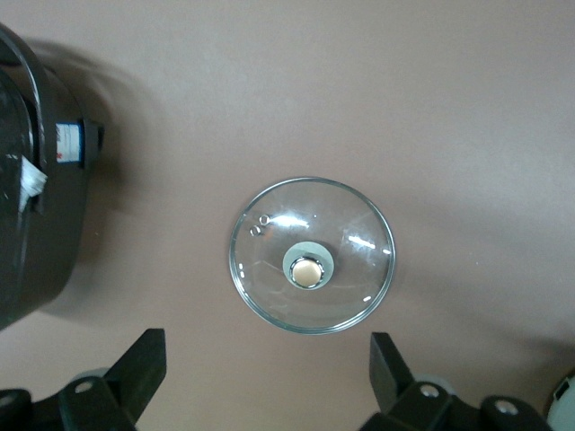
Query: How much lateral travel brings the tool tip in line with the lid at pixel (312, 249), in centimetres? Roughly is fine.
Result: Laterally, the lid at pixel (312, 249) lies away from the gripper tips by 4 centimetres to the right.
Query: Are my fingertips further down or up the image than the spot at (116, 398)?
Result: The fingertips are further up in the image.
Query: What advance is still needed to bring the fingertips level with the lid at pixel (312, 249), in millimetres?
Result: Along where the gripper points, the separation between its tips and the lid at pixel (312, 249) is 319 millimetres.
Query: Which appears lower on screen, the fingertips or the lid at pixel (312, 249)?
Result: In the photo, the fingertips appear lower than the lid at pixel (312, 249).
